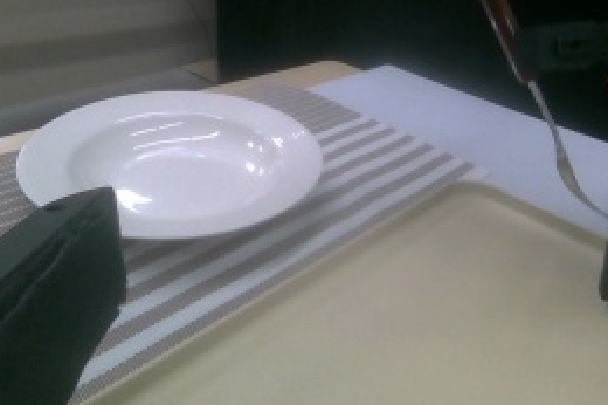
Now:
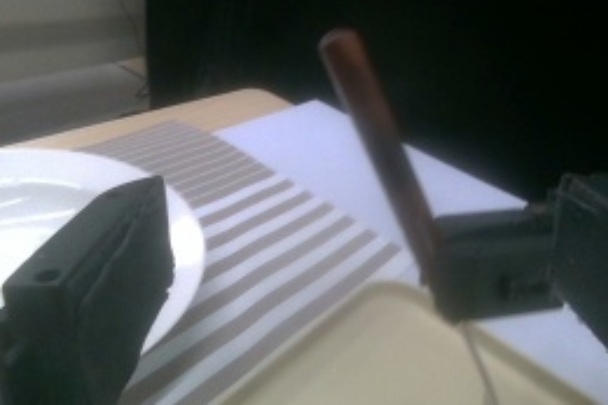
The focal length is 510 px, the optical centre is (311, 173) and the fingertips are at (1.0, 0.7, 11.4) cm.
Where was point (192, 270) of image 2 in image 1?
[313, 172]
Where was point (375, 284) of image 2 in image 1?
[458, 183]
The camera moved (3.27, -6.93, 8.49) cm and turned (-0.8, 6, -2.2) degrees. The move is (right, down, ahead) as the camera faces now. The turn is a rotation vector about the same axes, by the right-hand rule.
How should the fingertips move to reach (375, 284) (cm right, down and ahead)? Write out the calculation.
Same point in image 1: (458, 183)
Lens distortion: small
Corrected for the turn = (458, 183) rotated by (0.8, -6, 2.2) degrees = (401, 180)
Shift in y = 180 - 284 = -104 px
Pixels from centre = 180 - 173 = 7 px
Depth = (focal length × move down - pixels from centre × move ahead) / shift = (510 × (-6.93) - 7 × 8.49) / (-104) = (-3534.3 - 59.43) / (-104) = -3593.73 / (-104) = 34.6 cm
Right of the camera = (x - centre x) × depth / focal length = (375 - 311) × 34.6 / 510 = 4.3 cm
Down from the camera = (y - centre y) × depth / focal length = (284 - 173) × 34.6 / 510 = 7.5 cm
From the fingertips = (right, down, depth) - fingertips = (4.3, 7.5, 34.6) - (1.0, 0.7, 11.4) = (3.3, 6.8, 23.2) cm
Between the fingers? no
